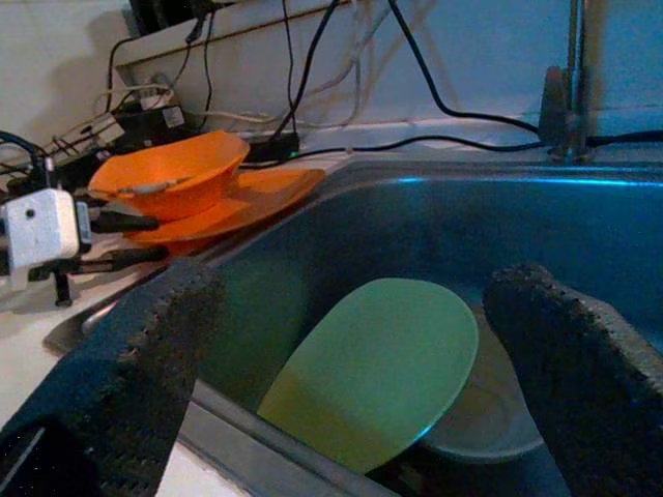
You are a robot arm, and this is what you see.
In this image, the depth of the spot at (221, 158) is roughly 53.1 centimeters.
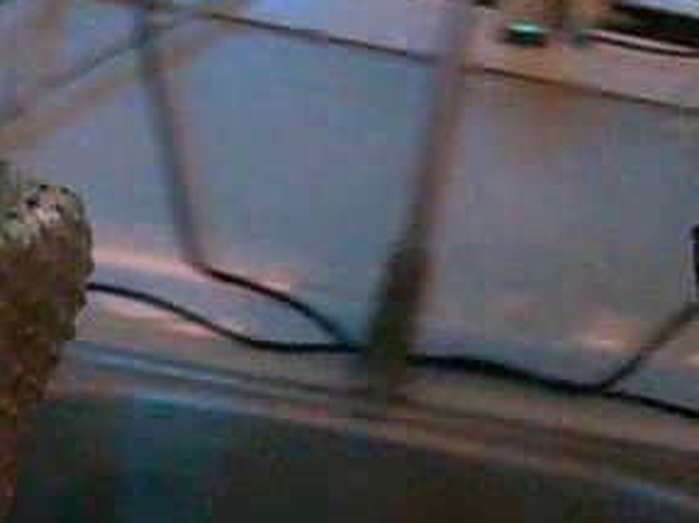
In this image, the depth of the spot at (161, 380) is roughly 56.9 centimeters.
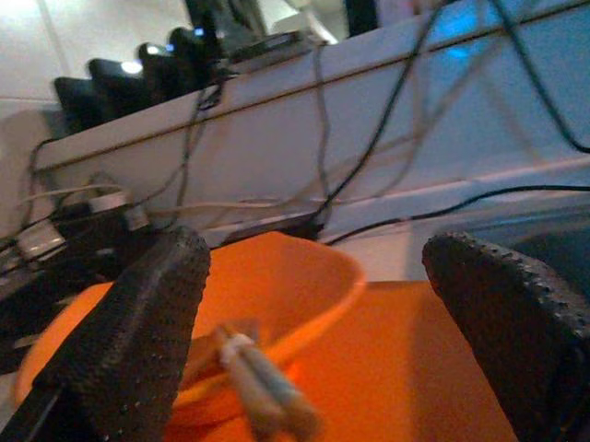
In this image, the depth of the spot at (509, 329) is roughly 7.0 centimeters.
